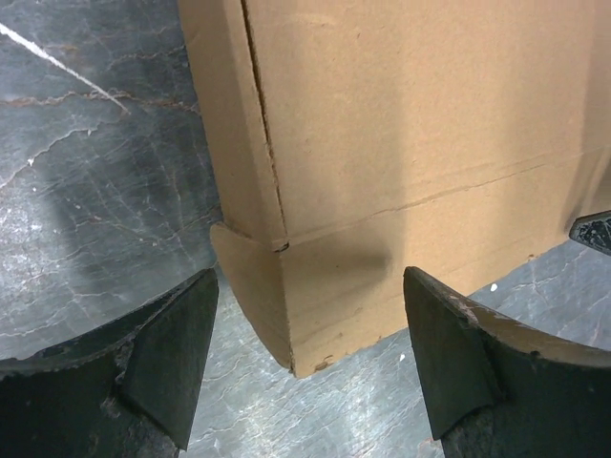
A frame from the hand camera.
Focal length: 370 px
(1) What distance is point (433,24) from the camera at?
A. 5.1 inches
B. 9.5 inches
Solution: A
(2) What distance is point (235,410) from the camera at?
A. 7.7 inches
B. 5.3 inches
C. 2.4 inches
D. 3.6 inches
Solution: A
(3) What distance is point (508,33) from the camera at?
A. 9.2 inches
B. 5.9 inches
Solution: B
